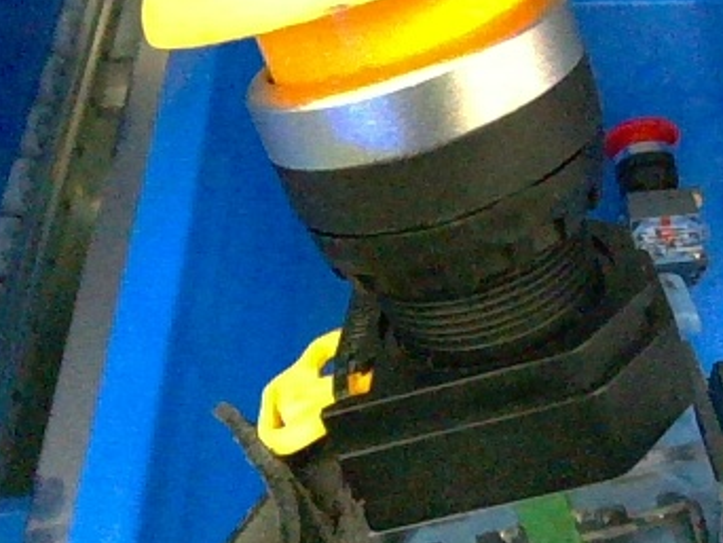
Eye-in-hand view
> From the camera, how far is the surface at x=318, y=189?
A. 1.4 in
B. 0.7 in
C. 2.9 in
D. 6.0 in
C.
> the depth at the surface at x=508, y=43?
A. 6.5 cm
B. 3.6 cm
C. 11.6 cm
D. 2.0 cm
A.
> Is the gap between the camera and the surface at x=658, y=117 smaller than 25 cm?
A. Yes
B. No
B.
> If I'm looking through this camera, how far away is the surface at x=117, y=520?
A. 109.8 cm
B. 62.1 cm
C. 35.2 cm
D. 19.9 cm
D.
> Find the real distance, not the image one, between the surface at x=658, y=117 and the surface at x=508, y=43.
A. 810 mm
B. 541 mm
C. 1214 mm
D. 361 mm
D.
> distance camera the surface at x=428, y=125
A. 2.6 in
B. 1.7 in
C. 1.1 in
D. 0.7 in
A.
